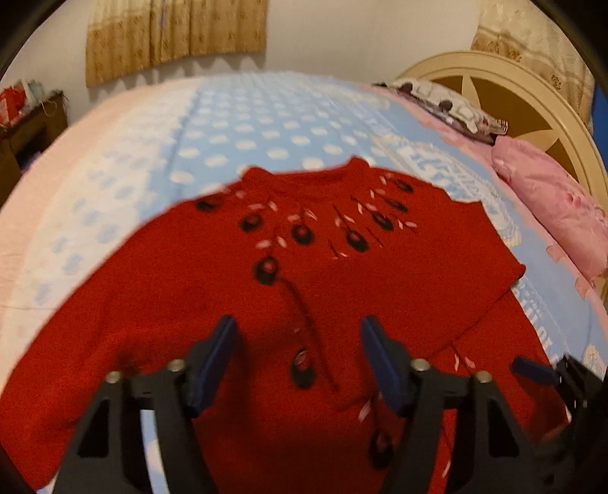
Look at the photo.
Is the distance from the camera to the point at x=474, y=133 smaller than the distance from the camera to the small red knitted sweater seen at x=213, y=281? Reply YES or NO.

NO

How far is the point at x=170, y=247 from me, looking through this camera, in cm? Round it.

roughly 18 cm

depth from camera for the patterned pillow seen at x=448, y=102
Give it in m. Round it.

roughly 0.68 m

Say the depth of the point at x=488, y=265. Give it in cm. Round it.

roughly 21 cm

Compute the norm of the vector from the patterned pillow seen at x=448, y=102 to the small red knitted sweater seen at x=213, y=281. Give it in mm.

roughly 1142 mm

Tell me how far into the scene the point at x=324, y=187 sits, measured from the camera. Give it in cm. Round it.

roughly 26 cm

